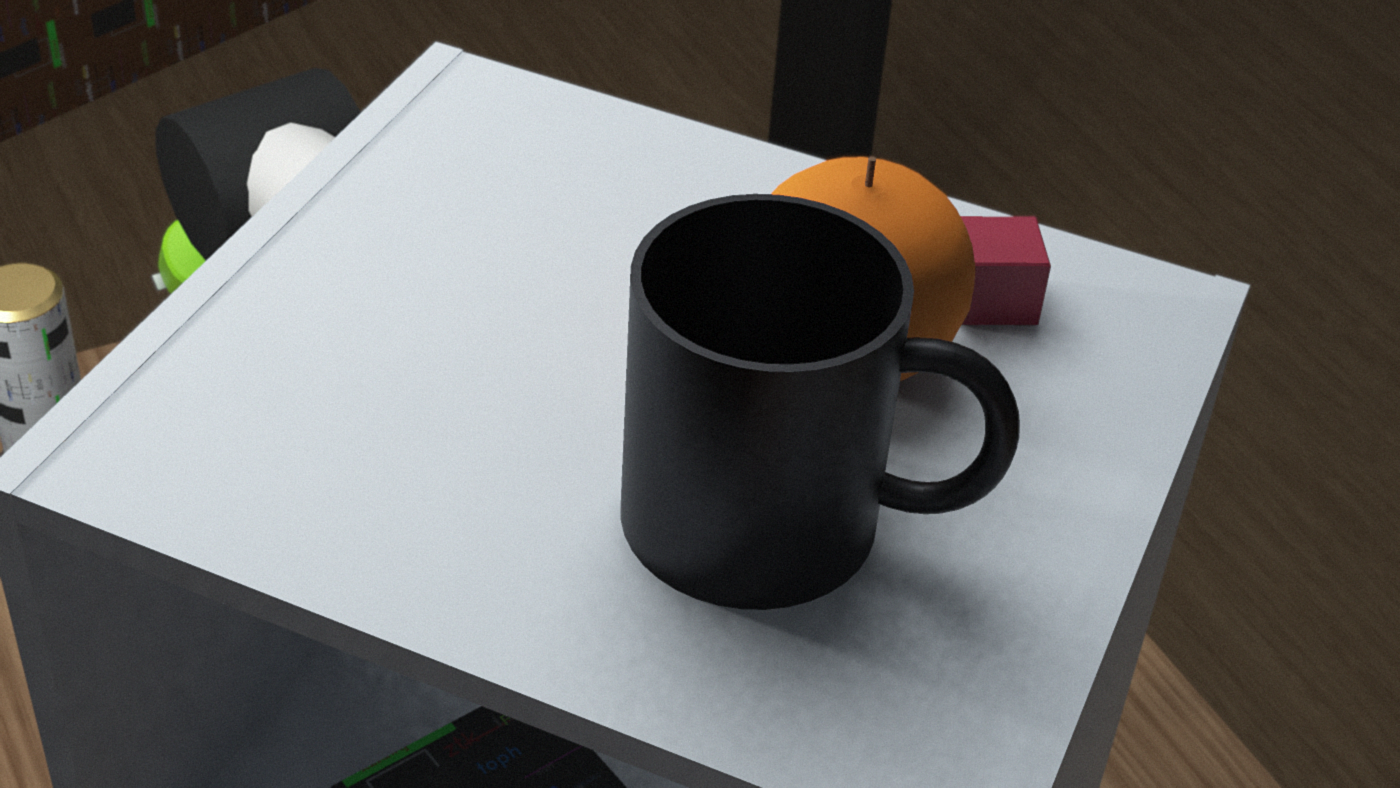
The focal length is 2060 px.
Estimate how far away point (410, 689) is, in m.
0.870
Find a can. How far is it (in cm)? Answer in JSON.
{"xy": [32, 348], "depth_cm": 119.7}
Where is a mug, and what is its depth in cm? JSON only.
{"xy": [778, 439], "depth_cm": 56.6}
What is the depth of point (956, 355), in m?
0.578
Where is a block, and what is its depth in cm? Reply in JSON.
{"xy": [1007, 270], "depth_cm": 70.2}
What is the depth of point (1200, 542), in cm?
281.3
